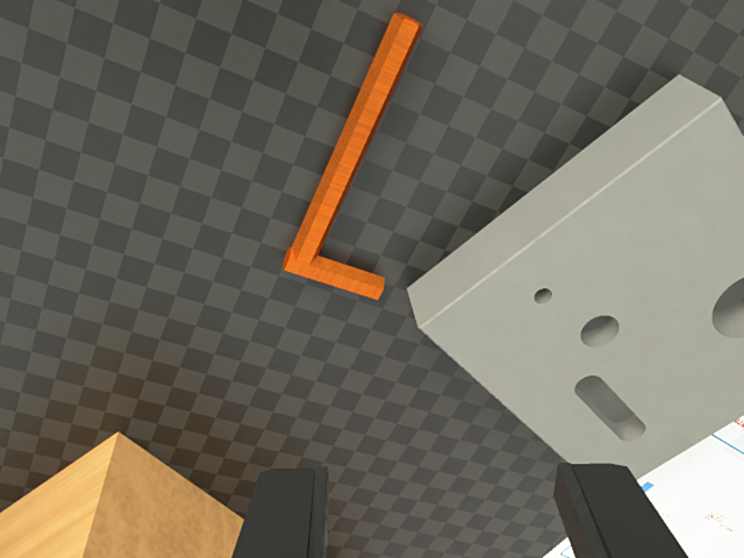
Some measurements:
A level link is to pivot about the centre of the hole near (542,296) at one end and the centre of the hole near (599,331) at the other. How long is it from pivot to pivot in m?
0.022

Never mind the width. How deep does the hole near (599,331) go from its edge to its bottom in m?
0.008

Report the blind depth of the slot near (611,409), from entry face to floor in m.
0.008

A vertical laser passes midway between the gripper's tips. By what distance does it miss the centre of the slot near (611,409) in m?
0.100

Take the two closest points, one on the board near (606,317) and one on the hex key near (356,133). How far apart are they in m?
0.009

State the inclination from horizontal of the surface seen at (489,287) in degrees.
0

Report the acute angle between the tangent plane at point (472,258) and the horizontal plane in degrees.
90

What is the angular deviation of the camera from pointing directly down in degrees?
33

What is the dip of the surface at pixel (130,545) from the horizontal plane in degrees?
90

